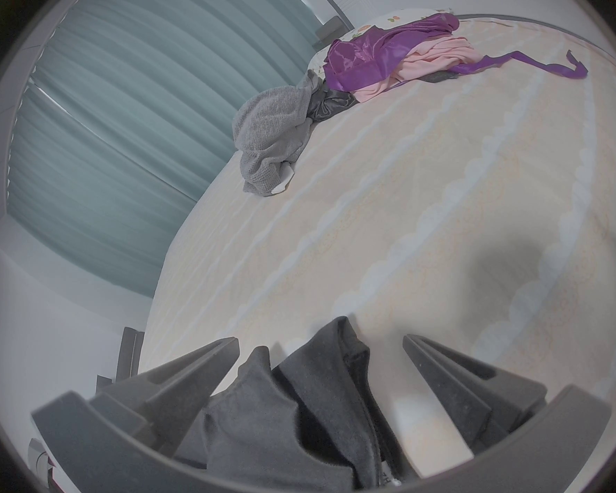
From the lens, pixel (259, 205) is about 30.1 cm away.
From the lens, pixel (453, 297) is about 7.9 cm away.
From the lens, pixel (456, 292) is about 7.9 cm away.
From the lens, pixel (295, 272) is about 16.9 cm away.
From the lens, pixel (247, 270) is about 22.8 cm away.
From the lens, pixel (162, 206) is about 131.9 cm away.
